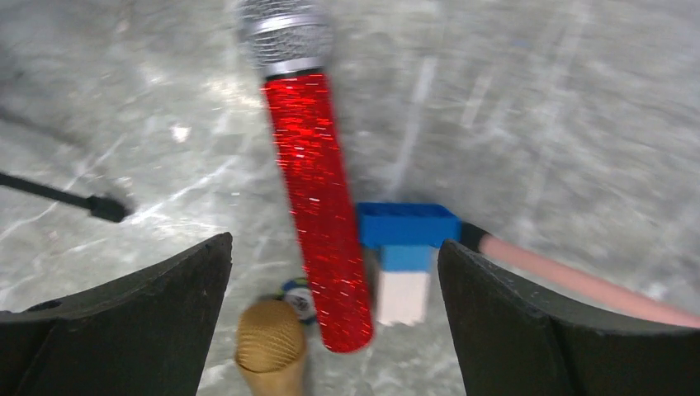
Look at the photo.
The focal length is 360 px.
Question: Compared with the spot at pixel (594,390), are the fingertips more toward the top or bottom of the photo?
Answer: top

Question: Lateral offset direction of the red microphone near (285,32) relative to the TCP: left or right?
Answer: left

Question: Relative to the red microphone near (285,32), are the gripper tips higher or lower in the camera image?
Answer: lower

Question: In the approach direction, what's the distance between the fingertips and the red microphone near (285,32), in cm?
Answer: 9.6

